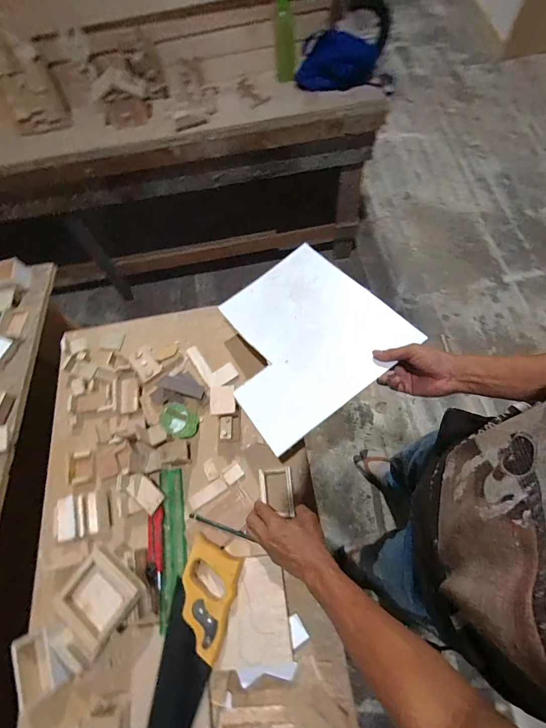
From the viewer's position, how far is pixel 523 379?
1.432 ft

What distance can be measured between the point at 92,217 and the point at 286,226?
2.929 ft

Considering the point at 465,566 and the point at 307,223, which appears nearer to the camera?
the point at 465,566

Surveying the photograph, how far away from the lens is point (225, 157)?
1214mm

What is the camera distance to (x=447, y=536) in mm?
370

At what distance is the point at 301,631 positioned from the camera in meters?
0.52

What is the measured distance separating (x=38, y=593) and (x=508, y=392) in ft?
2.69

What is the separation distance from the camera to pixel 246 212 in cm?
150.7

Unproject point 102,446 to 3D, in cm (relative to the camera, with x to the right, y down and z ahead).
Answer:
(-34.4, 16.7, 66.0)

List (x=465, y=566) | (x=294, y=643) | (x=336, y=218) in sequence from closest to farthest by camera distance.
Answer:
(x=465, y=566), (x=294, y=643), (x=336, y=218)

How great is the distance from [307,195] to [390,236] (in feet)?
2.16

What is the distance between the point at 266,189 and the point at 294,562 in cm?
137.4

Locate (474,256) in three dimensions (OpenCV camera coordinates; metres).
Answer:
(1.067, -0.572, 1.729)

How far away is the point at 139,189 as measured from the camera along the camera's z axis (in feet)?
4.33

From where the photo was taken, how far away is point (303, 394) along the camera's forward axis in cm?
56.2

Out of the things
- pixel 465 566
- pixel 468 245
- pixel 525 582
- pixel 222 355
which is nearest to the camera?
pixel 525 582

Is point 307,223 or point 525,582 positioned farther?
point 307,223

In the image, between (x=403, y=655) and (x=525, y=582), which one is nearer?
(x=525, y=582)

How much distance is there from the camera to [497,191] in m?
1.94

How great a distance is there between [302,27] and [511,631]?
181.2 centimetres

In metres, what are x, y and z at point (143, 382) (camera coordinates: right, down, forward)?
(-0.282, 0.041, 0.709)

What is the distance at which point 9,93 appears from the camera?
3.817 feet

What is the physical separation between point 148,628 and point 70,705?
170 millimetres
